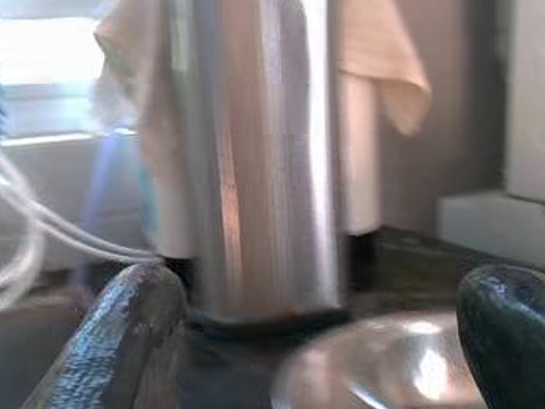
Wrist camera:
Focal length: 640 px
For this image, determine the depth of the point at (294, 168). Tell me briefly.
42.4 centimeters.
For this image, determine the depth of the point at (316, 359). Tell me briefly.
30.7 centimeters.
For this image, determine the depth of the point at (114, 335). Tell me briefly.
7.4 centimeters.
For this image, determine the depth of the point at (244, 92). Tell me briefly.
40.9 centimeters.
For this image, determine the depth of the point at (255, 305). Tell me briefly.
43.1 centimeters.
